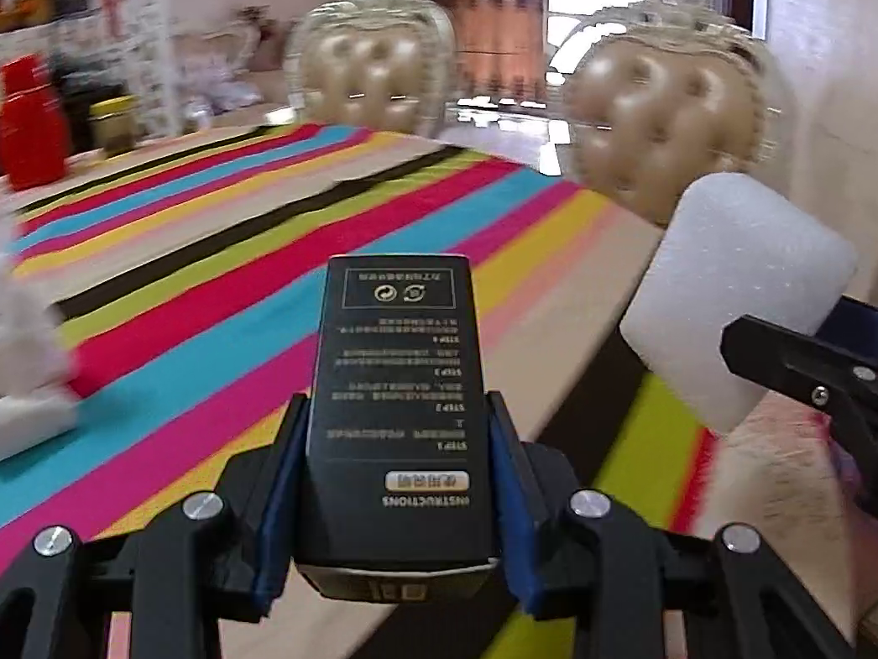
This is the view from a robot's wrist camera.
**Question:** Quick check: width of the black box @ (397, 484)?
**Answer:** 3.7 cm.

**Question:** Quick one: the white foam block @ (737, 249) or the black box @ (397, 484), which is farther out from the camera?
**Answer:** The white foam block.

